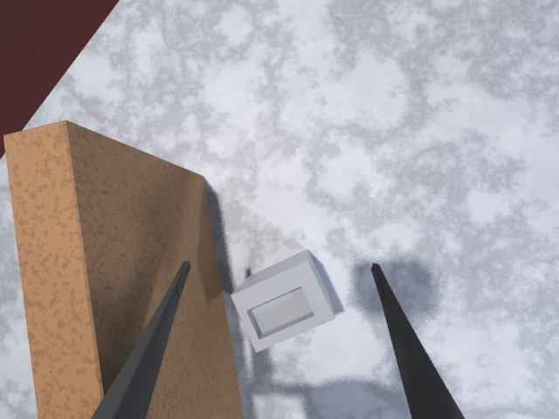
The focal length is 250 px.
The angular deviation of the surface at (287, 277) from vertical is 90 degrees.
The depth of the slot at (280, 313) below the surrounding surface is 0.4 inches.
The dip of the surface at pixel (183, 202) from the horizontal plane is 90 degrees.
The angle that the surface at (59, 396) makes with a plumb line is 90 degrees.
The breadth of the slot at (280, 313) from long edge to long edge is 0.9 inches.
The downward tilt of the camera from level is 83 degrees.
